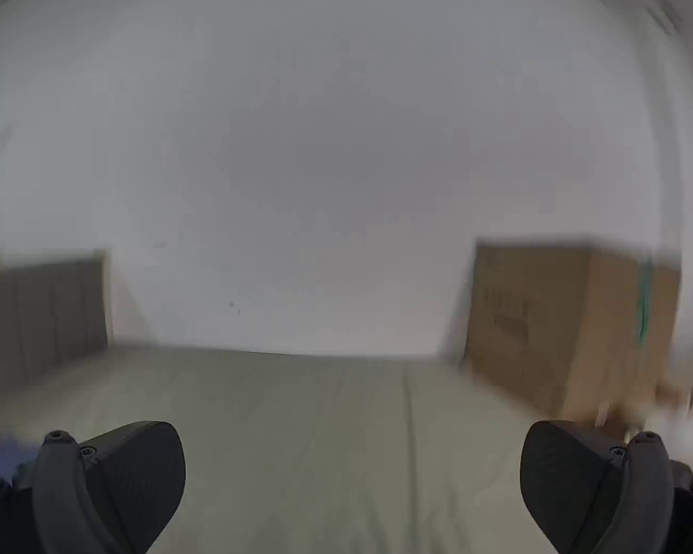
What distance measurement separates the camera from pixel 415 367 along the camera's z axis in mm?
997

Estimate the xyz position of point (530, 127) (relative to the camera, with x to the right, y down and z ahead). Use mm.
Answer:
(795, -653, 1068)

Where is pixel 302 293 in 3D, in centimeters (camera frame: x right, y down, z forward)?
(-16.1, 5.8, 110.0)

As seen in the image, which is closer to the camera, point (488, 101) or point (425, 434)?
point (425, 434)

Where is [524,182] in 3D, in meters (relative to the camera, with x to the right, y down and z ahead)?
(0.747, -0.402, 1.101)

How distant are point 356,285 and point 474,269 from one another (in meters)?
0.47

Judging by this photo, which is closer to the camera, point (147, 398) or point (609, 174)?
point (147, 398)

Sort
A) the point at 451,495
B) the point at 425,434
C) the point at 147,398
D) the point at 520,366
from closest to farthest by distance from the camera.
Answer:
the point at 451,495 → the point at 425,434 → the point at 147,398 → the point at 520,366

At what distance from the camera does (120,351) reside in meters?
1.03

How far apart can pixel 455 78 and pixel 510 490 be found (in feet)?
4.47

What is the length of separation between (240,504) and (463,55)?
161.5 cm

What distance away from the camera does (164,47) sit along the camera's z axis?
3.081 ft

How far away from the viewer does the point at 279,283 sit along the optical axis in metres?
1.09

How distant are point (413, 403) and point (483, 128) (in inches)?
41.81

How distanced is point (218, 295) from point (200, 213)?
0.32m

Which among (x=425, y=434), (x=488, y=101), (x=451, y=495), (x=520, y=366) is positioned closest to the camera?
(x=451, y=495)

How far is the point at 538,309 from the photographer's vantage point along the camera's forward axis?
0.74m

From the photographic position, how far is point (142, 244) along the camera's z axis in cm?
103.3

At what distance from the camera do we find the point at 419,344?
1.15m

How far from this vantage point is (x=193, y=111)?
99.3cm

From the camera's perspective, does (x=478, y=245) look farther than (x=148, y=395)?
Yes

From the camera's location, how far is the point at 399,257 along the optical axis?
1.11 meters

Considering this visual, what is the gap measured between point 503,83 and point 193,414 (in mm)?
1641
